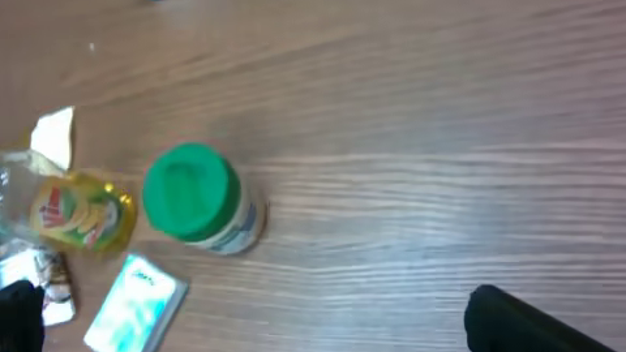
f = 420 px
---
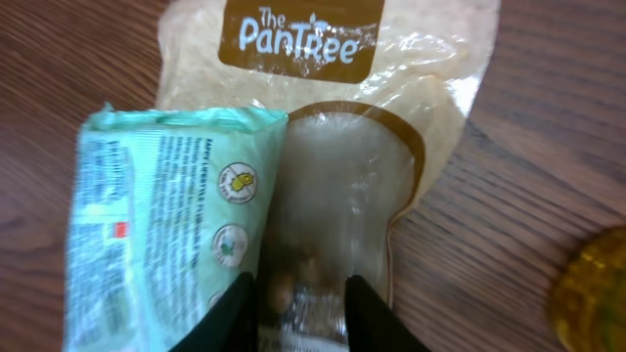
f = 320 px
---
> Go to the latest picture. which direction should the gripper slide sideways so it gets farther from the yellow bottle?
left
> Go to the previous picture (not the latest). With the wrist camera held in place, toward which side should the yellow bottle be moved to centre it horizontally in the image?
right
